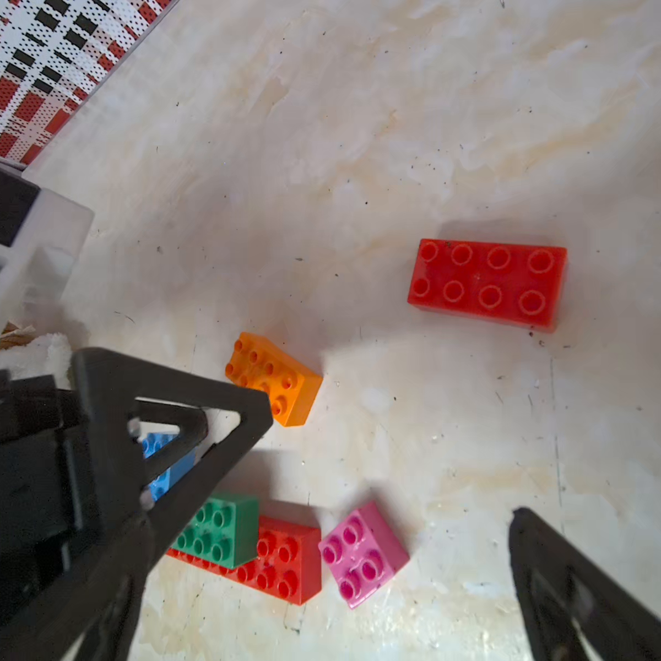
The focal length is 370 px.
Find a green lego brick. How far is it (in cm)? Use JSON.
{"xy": [217, 538], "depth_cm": 21.7}
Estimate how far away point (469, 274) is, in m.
0.178
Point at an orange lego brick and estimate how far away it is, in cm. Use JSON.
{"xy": [261, 368], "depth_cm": 24.3}
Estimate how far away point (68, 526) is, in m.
0.106
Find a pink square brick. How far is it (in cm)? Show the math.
Pixel: (364, 556)
Endpoints: (332, 573), (393, 534)
Size in pixels = sqrt((393 - 332)^2 + (573 - 534)^2) = 72 px
True size ≈ 3.6 cm
Depth = focal length * true size / size in pixels = 370 * 3.6 / 72 = 18.5 cm
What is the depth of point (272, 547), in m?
0.216
